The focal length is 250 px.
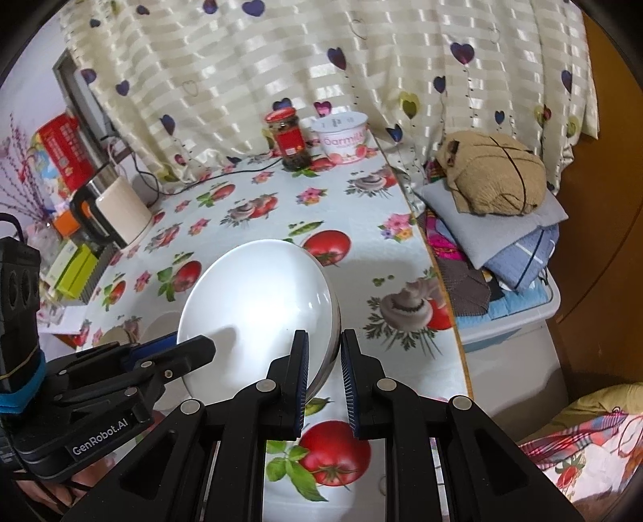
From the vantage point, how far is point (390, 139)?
0.502m

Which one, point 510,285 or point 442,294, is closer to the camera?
point 442,294

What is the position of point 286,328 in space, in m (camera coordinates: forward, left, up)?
(0.171, 0.024, -0.039)

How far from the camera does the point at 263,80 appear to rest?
1.379 feet

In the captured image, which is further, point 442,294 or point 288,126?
point 288,126

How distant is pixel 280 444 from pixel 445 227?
58.0 centimetres

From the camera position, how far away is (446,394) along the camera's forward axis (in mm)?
184

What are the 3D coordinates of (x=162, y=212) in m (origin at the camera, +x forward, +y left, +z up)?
(0.595, 0.459, 0.177)

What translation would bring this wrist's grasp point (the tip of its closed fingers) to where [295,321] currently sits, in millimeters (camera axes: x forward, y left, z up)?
(38, 19, 3)

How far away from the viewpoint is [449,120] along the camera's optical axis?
1.620 ft

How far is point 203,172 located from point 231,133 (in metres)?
0.161

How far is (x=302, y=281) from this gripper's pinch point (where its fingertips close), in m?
0.043

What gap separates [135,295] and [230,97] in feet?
1.643

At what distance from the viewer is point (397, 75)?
16.52 inches

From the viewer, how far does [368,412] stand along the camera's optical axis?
0.070 m

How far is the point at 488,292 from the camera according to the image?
50.0 cm

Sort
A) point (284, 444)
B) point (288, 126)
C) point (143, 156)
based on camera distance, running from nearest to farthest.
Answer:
1. point (284, 444)
2. point (288, 126)
3. point (143, 156)

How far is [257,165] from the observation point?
577 millimetres

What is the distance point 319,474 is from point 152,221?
69.6 cm

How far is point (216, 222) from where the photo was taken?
455 millimetres

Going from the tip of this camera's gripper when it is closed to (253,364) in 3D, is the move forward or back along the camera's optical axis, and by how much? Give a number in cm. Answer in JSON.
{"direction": "forward", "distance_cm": 3.4}

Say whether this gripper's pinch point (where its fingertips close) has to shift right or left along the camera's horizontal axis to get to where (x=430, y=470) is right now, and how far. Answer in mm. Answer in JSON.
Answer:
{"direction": "right", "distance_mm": 25}

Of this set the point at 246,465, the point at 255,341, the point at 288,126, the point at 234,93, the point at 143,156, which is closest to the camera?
the point at 246,465

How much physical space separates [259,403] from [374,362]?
0.163 feet

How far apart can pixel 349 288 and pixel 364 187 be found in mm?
205

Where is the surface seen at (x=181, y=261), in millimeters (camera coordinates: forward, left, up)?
(410, 260, 22)

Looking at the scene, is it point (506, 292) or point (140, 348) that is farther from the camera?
point (506, 292)
